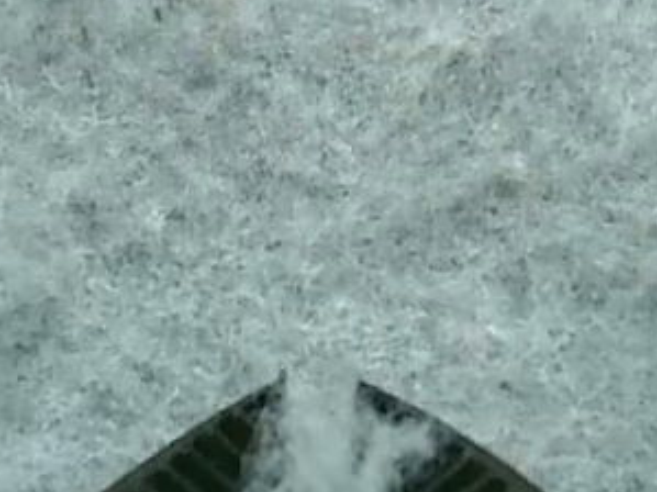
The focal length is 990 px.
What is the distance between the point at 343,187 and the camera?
5.62 inches

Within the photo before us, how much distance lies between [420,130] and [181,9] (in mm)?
39

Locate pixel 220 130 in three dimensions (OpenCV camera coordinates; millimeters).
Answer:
(-16, -17, 144)

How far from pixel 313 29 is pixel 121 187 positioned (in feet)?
0.118

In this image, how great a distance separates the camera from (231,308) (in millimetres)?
142

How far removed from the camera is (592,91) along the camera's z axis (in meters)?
0.143

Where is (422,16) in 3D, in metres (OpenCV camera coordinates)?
(0.014, -0.033, 0.145)

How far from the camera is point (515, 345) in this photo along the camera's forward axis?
0.139m

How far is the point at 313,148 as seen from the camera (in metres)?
0.143

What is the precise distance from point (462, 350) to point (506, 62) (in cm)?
4.2

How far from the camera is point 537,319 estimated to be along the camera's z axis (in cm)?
14.0

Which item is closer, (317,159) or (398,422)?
(398,422)

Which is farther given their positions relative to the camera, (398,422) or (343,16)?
(343,16)

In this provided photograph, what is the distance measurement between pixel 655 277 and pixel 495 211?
24mm

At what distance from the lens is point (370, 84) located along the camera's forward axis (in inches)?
5.67

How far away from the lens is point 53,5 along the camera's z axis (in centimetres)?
14.7

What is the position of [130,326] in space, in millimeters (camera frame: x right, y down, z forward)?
(-28, 11, 142)

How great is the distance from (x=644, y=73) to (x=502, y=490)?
0.222 ft

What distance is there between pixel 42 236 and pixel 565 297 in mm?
75

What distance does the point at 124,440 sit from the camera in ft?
0.460
